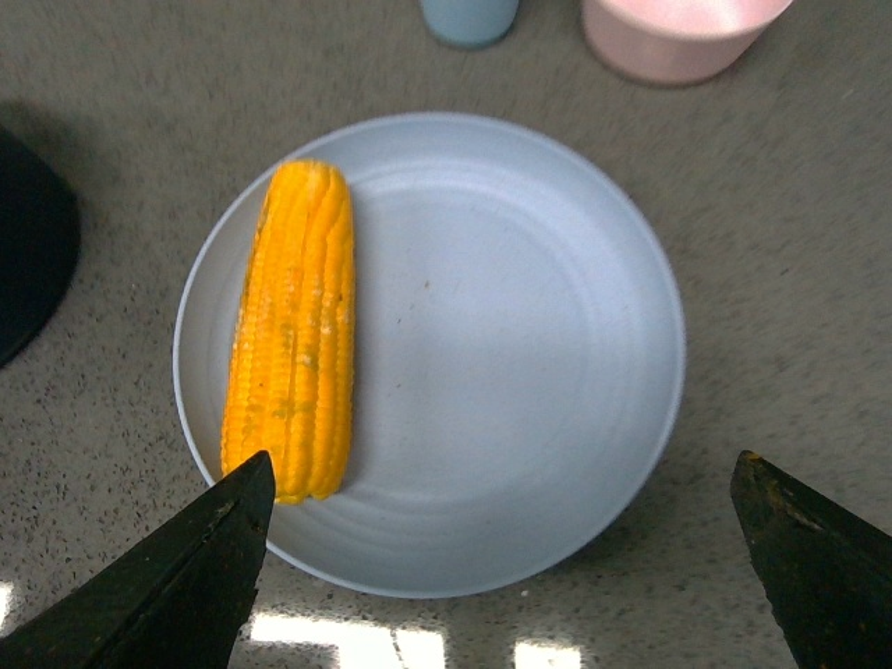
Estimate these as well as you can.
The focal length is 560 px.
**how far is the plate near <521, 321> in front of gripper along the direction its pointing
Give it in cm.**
16.1 cm

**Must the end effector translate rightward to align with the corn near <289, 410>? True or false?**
false

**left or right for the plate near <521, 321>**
right

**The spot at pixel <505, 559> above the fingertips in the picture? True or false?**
false

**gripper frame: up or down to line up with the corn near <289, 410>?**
down

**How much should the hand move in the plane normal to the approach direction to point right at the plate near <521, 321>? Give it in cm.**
right 2.8 cm, down 5.6 cm

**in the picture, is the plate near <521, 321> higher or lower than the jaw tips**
higher

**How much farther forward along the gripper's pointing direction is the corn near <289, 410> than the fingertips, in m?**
0.095 m

